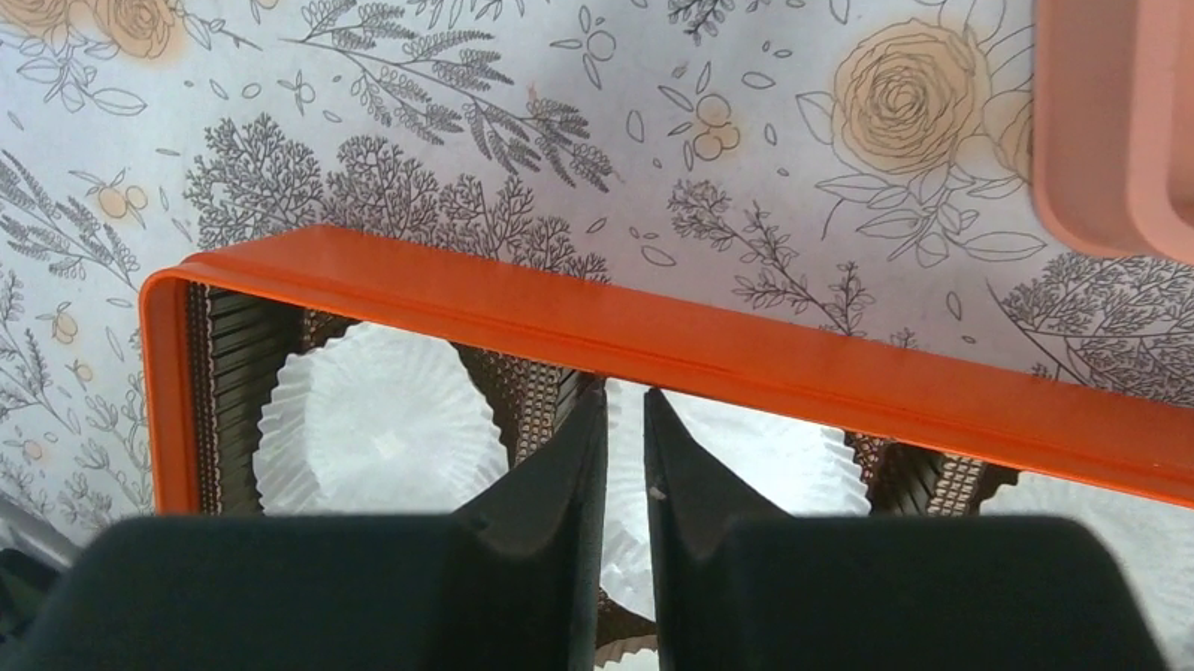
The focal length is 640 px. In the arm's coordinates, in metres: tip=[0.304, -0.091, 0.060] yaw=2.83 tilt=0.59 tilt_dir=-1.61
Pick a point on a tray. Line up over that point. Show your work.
Tray: pixel (1149, 133)
Where the gripper would land: (630, 395)
Offset right in the picture ≈ 0.108 m
Offset up in the picture ≈ 0.060 m
Picture right, in the arm's axes = (cos(yaw), sin(yaw)) = (cos(2.83), sin(2.83)) = (-0.952, 0.307)
Picture up, in the arm's axes = (-sin(yaw), cos(yaw)) = (-0.307, -0.952)
Move = offset right * picture right + offset up * picture up = 0.108 * (-0.952, 0.307) + 0.060 * (-0.307, -0.952) = (-0.121, -0.024) m
Goal = tip + move = (0.304, -0.091) + (-0.121, -0.024) = (0.183, -0.115) m
Length of the move = sqrt((-0.121)^2 + (-0.024)^2) = 0.123 m
Lined up to begin with (within 0.02 m)? 0.123 >= 0.02, so no
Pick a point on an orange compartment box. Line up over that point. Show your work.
Orange compartment box: pixel (1154, 450)
Where the gripper would land: (630, 395)
Offset right in the picture ≈ 0.124 m
Offset up in the picture ≈ -0.013 m
Picture right, in the arm's axes = (cos(yaw), sin(yaw)) = (cos(2.83), sin(2.83)) = (-0.952, 0.307)
Picture up, in the arm's axes = (-sin(yaw), cos(yaw)) = (-0.307, -0.952)
Move = offset right * picture right + offset up * picture up = 0.124 * (-0.952, 0.307) + (-0.013) * (-0.307, -0.952) = (-0.114, 0.050) m
Goal = tip + move = (0.304, -0.091) + (-0.114, 0.050) = (0.190, -0.041) m
Length of the move = sqrt((-0.114)^2 + 0.050^2) = 0.124 m
Lined up to begin with (within 0.02 m)? 0.124 >= 0.02, so no
